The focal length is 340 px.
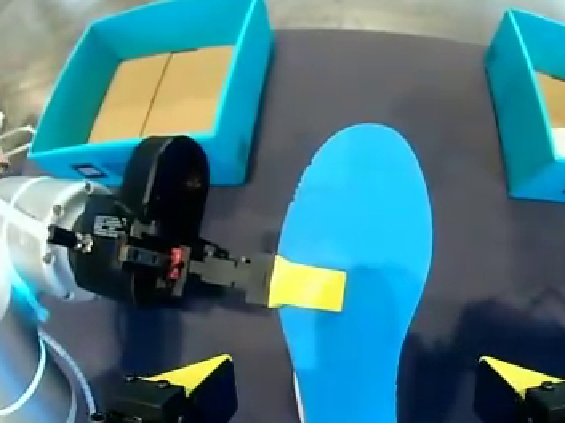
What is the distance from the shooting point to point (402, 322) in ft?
0.563

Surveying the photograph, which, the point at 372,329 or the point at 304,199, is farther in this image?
the point at 304,199

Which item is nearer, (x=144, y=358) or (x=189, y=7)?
(x=144, y=358)

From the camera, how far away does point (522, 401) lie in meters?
0.066

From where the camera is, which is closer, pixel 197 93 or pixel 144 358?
pixel 144 358

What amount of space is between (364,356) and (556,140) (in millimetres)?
467

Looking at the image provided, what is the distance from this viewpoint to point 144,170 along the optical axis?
19.2cm

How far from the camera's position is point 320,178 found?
20.2 cm

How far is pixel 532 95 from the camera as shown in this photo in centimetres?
34.7

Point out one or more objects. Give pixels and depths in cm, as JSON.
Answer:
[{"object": "insole", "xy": [359, 249], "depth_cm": 18.4}]

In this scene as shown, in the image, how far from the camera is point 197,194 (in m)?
0.228

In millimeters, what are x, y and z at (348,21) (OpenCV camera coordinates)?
(307, -1063, 1644)

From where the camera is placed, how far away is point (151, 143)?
20.0 cm

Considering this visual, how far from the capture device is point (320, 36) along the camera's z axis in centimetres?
58.4

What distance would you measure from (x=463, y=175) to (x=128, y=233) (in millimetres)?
463

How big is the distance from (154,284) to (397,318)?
14.0 cm

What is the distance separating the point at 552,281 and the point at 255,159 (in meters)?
0.502

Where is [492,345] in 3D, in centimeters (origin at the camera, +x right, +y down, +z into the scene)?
(28.5, 18.6, 37.5)
